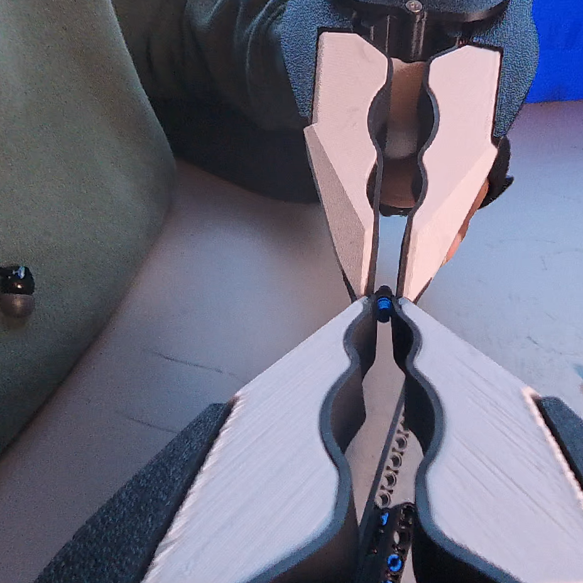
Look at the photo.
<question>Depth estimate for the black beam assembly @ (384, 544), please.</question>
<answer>0.153 m.</answer>
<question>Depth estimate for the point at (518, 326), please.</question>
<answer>0.275 m.</answer>
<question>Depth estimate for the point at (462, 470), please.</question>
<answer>0.074 m.</answer>
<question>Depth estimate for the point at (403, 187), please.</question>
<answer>0.227 m.</answer>
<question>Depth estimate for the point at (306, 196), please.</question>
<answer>0.362 m.</answer>
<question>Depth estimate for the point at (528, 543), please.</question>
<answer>0.061 m.</answer>
